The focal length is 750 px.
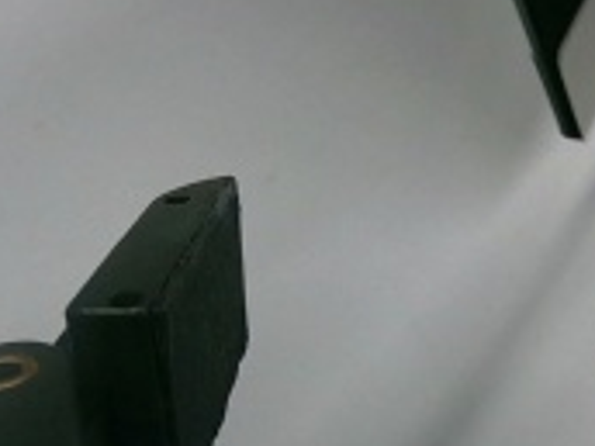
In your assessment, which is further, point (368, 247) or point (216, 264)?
point (368, 247)

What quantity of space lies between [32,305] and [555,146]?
135mm

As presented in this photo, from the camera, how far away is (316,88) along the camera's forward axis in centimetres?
20.9

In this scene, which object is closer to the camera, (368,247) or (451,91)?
(368,247)

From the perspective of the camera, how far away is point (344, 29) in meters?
0.222

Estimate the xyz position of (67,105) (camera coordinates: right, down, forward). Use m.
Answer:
(-0.060, -0.031, 0.208)

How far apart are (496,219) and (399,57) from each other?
0.060m

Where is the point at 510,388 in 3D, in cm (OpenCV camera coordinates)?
(4.7, 3.6, 15.8)

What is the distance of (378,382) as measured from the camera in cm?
16.1

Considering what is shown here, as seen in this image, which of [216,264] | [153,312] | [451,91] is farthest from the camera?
[451,91]

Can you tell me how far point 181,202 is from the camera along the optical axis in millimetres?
104

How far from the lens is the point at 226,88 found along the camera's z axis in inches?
8.28

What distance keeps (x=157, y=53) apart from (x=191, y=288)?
0.147 meters

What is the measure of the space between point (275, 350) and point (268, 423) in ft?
0.055

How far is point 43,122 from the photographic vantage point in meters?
0.205

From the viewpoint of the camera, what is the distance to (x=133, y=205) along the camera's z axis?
0.189 m

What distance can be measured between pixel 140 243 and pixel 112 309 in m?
0.017

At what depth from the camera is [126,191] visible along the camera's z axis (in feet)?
0.629

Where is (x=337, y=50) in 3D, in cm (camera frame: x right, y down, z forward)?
(1.2, -4.9, 21.7)

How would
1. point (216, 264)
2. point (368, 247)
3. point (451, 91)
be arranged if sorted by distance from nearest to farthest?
1. point (216, 264)
2. point (368, 247)
3. point (451, 91)

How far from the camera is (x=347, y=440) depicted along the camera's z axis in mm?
154

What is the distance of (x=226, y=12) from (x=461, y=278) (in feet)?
0.356
